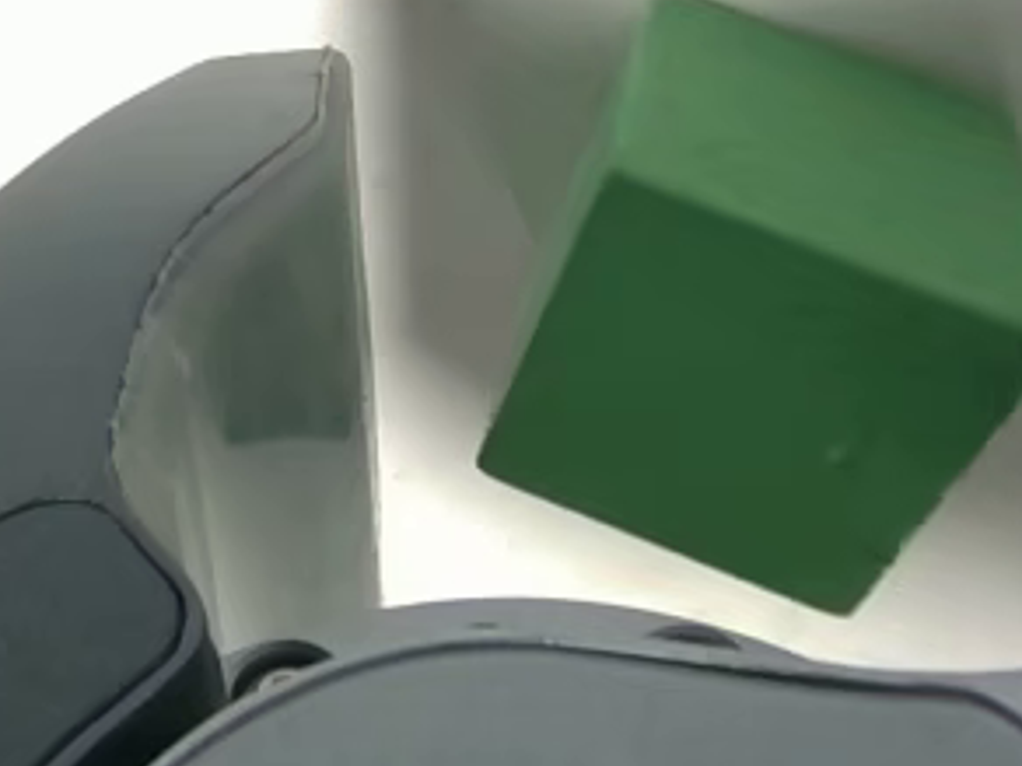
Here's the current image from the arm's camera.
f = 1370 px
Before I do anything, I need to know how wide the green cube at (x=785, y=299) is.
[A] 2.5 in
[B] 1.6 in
[B] 1.6 in
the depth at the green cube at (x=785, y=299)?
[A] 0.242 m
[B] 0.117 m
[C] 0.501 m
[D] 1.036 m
[B] 0.117 m
